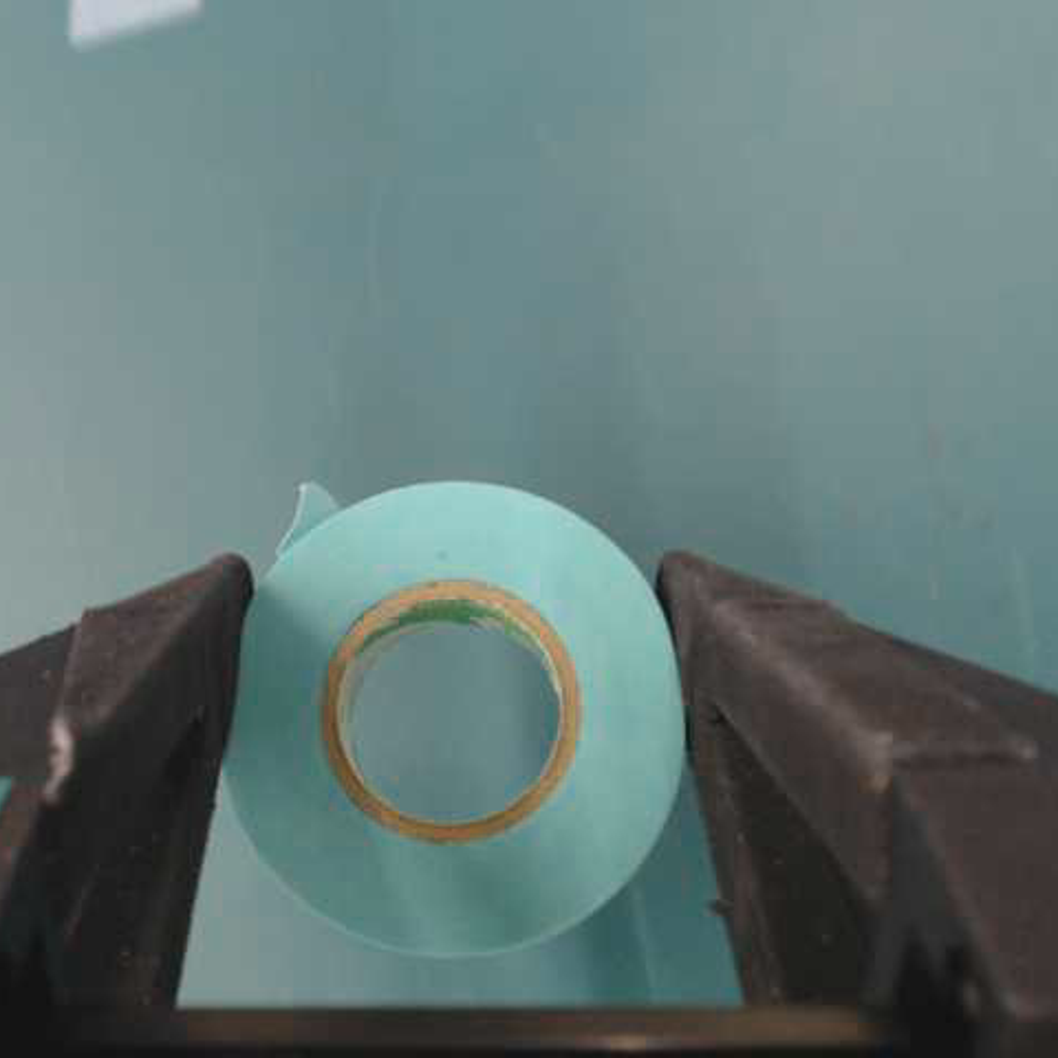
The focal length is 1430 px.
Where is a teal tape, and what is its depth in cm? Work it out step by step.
Location: (501, 891)
Opposite edges: (426, 953), (493, 489)
Span in the image = √((493 - 426)² + (953 - 489)²) = 469 px
True span ≈ 5.3 cm
Depth = focal length · true span / span in the image = 1430 · 5.3 / 469 = 16.2 cm
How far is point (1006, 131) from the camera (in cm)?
22.6
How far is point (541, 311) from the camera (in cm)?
22.8
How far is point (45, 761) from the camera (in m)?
0.093
